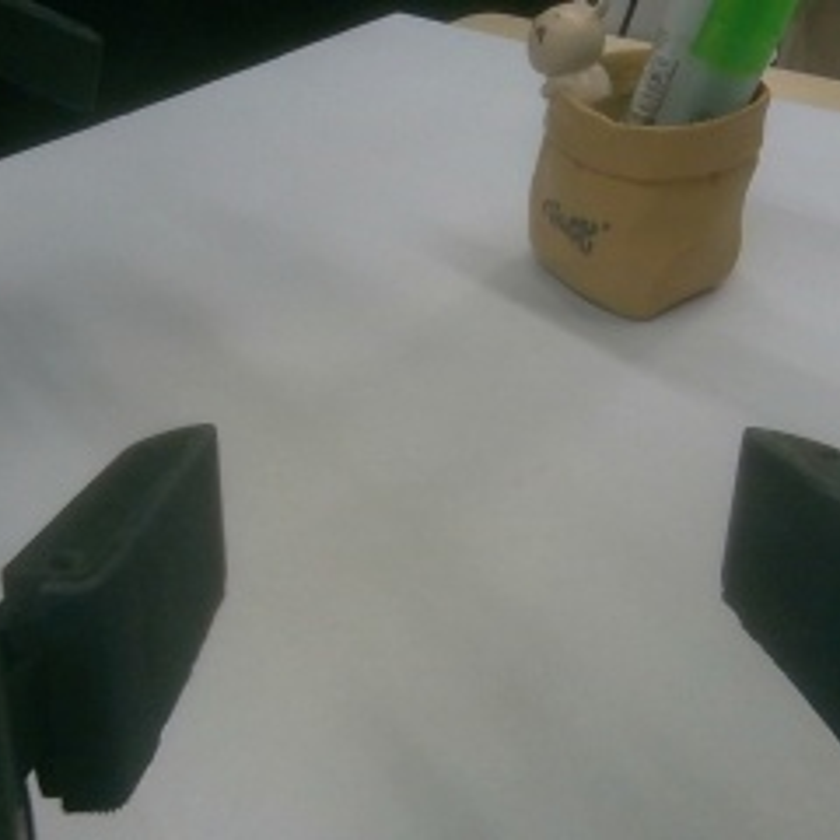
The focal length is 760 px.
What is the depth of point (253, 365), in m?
0.299
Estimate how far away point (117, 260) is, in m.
0.372
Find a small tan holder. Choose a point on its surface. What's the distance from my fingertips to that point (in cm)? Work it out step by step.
Where the fingertips would meet: pixel (465, 465), depth ≈ 11.2 cm
Small tan holder: pixel (638, 183), depth ≈ 25.7 cm
Ahead = object depth − fingertip depth = 25.7 − 11.2 = 14.5 cm
Right of the fingertips ≈ 7.0 cm
Down from the fingertips ≈ -8.7 cm
Straight-line distance = √(ahead² + right² + down²) = √(14.5² + 7.0² + (-8.7)²) = 18.3 cm
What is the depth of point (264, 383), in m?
0.290
